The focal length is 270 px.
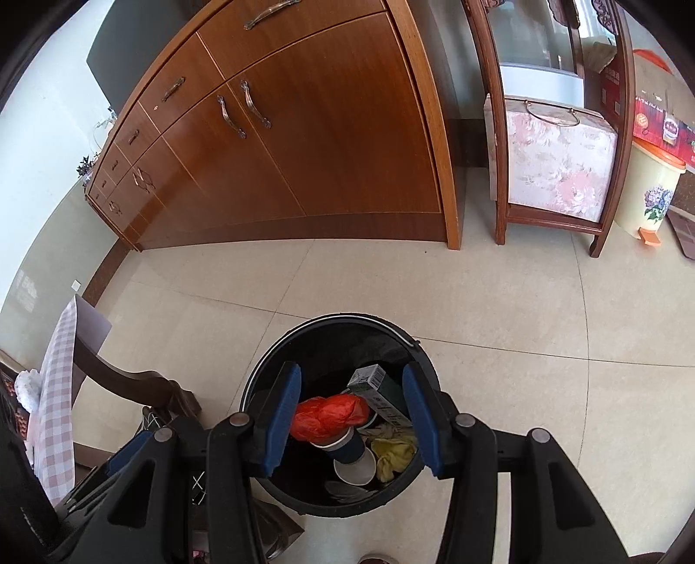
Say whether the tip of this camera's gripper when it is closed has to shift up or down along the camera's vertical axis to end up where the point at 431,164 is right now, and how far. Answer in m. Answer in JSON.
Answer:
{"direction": "up", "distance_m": 0.304}

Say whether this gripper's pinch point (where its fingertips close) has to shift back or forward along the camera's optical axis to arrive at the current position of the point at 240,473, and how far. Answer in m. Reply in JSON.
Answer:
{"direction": "back", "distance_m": 0.076}

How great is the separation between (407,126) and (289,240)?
58.1 cm

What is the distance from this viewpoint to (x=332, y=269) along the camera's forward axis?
736 mm

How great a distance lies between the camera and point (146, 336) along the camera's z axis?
3.097ft

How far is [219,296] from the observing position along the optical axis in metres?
0.866

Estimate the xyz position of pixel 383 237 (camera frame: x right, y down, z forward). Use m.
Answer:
(0.090, -0.169, 0.718)

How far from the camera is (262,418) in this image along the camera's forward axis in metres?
0.077

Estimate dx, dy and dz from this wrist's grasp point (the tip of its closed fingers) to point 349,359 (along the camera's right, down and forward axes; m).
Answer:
(-0.003, 0.058, 0.279)

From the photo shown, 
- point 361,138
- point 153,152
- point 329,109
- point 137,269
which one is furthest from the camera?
point 137,269

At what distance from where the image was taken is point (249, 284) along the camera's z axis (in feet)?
2.739

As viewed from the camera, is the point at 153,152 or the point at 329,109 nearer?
the point at 329,109

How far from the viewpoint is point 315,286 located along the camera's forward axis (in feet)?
2.369

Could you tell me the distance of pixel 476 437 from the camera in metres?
0.064

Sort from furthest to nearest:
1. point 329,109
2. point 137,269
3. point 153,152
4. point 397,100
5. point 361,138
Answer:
point 137,269 > point 153,152 > point 361,138 > point 329,109 > point 397,100

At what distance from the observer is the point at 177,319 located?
901mm

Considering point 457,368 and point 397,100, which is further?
point 457,368

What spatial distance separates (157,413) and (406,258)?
2.532ft

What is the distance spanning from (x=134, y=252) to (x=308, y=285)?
7.178 feet

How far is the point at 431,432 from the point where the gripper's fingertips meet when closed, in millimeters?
62

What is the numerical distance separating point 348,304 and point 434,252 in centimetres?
25.5

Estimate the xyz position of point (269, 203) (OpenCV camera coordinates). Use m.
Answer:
(-0.241, -0.286, 0.739)

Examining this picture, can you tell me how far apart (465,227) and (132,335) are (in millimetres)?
1522

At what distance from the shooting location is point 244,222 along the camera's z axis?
2.889 ft

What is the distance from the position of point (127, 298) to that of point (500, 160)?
1.998 meters

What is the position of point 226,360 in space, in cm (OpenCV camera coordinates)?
(-35.1, 17.5, 68.8)

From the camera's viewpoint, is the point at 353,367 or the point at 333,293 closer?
the point at 353,367
